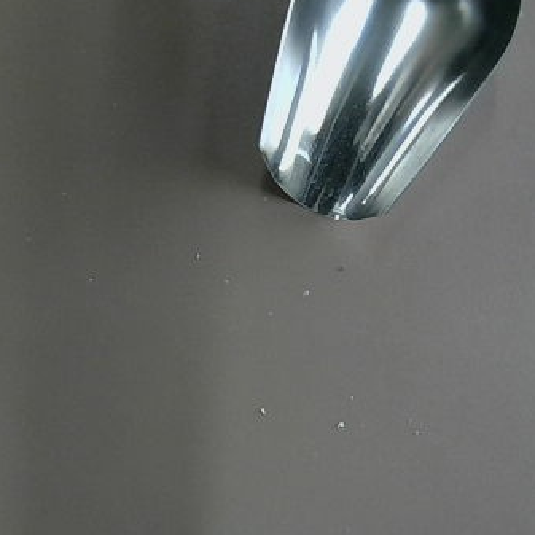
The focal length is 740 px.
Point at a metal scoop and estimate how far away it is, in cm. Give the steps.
Location: (387, 82)
Endpoints: (276, 57), (471, 101)
Apparent size = sqrt((471 - 276)**2 + (101 - 57)**2) = 200 px
Real size ~ 8.9 cm
Distance from the camera = focal length * real size / apparent size = 740 * 8.9 / 200 = 32.9 cm
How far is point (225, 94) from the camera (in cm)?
35.8
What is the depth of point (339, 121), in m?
0.338
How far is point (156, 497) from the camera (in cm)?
36.8
